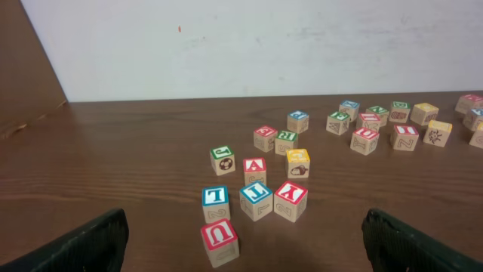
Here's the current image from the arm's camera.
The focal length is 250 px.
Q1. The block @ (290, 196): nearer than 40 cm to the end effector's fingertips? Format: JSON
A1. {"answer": true}

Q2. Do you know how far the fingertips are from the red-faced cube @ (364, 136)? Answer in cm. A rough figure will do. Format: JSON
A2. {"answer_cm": 34}

